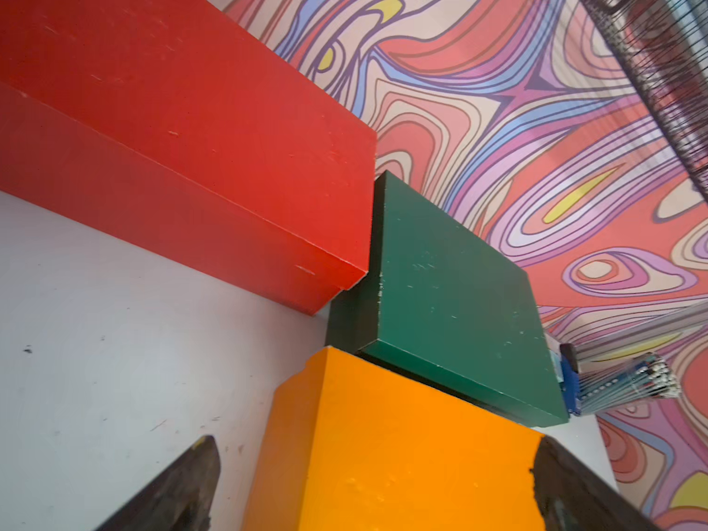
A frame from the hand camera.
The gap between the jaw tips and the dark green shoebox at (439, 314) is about 28.0 cm.
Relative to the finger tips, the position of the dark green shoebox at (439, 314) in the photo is higher.
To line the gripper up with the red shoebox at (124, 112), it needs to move 18.5 cm left.
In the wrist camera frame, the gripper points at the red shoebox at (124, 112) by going up.
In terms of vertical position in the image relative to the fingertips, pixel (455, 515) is further down.
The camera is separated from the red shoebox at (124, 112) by 23.6 cm.
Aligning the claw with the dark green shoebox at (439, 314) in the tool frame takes 8.0 cm right and 11.3 cm down.
